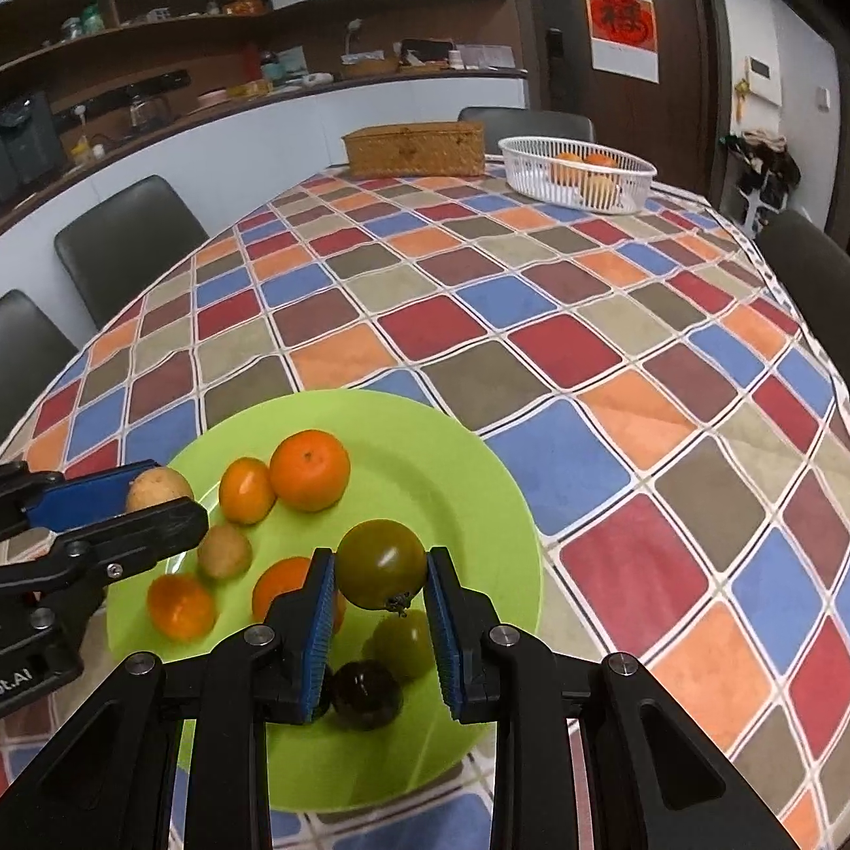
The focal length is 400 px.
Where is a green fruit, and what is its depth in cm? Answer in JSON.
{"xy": [379, 561], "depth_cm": 10.8}
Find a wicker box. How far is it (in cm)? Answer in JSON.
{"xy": [448, 148], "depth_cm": 55.7}
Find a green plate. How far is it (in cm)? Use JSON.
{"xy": [426, 473], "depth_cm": 20.3}
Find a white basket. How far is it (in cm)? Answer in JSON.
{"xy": [535, 169], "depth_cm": 44.6}
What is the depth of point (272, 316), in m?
0.352
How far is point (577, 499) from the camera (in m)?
0.195
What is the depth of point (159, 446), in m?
0.268
